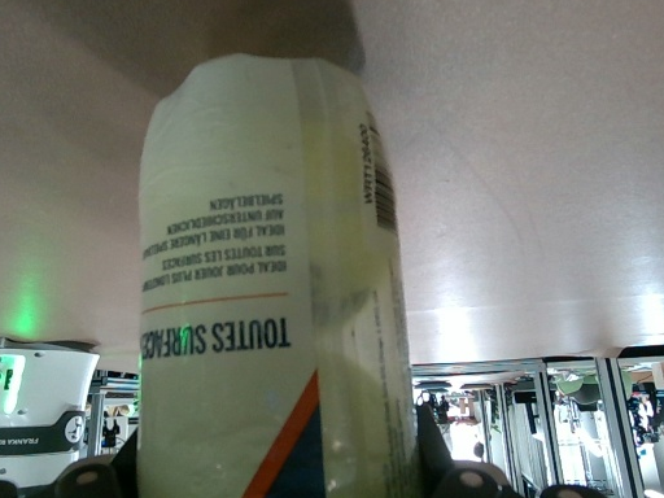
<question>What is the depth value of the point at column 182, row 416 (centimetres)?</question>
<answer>It's 10.6 cm away.</answer>
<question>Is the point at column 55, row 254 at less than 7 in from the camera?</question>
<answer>no</answer>
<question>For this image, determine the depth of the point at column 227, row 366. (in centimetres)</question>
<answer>It's 10.5 cm away.</answer>
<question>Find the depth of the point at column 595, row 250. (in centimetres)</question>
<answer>That's 37.0 cm.</answer>
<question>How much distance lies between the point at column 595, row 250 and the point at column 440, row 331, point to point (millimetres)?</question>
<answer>It's about 377 mm.</answer>
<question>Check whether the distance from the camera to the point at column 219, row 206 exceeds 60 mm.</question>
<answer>yes</answer>
